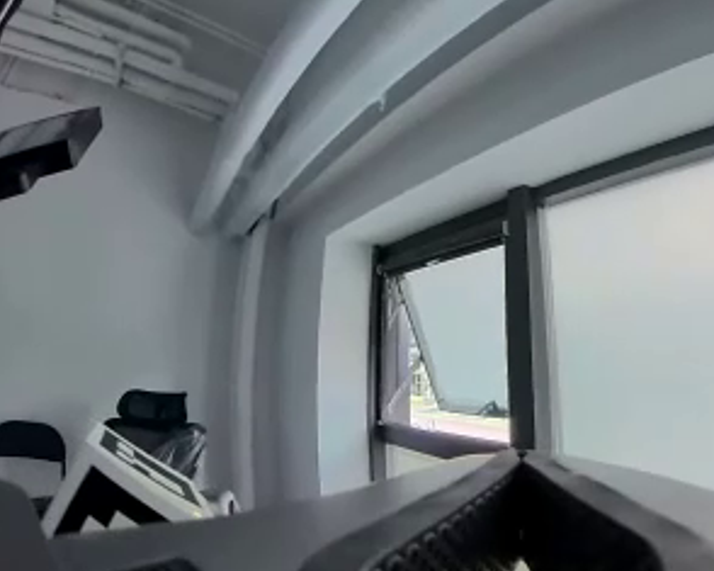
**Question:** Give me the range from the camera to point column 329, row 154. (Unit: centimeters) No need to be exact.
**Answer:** About 157 centimeters.

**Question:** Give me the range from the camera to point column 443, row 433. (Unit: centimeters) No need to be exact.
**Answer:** About 132 centimeters.

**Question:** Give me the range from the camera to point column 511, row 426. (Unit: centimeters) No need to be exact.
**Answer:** About 101 centimeters.

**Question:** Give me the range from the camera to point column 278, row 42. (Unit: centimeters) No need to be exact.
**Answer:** About 96 centimeters.

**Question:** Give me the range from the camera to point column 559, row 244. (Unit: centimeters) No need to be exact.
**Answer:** About 102 centimeters.

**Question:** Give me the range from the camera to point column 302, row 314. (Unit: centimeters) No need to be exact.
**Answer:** About 192 centimeters.

